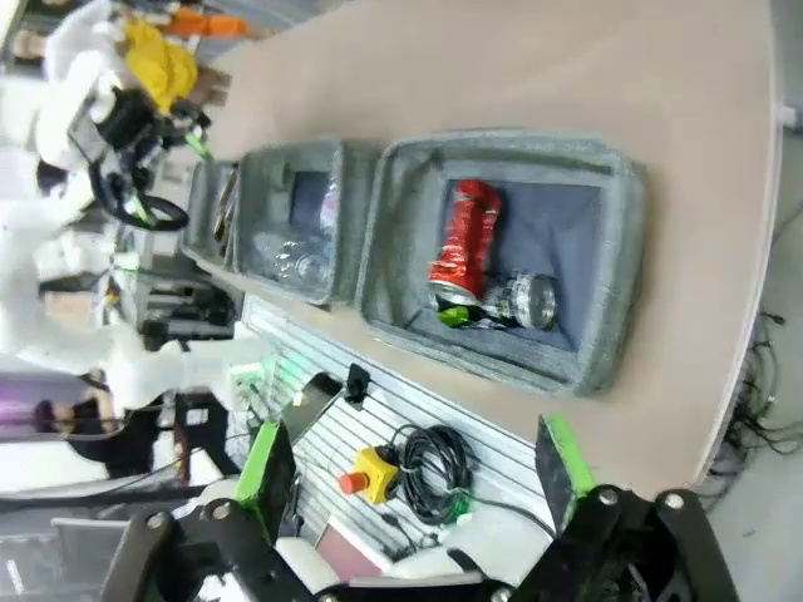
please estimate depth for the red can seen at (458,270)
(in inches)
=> approximately 17.5 in
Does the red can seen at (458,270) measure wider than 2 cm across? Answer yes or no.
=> yes
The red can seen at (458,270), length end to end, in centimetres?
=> approximately 13.2 cm
